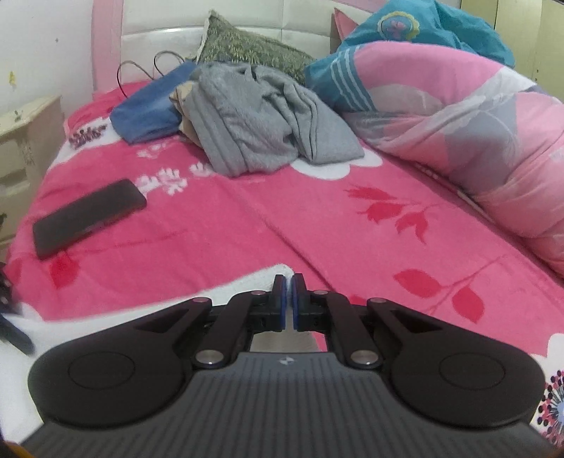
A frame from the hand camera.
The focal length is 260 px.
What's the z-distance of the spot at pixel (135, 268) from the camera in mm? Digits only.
225
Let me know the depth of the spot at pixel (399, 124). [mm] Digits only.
454
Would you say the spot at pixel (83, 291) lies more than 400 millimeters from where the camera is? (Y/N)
N.
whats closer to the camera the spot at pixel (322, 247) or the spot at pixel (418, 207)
spot at pixel (322, 247)
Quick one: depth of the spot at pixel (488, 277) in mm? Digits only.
270
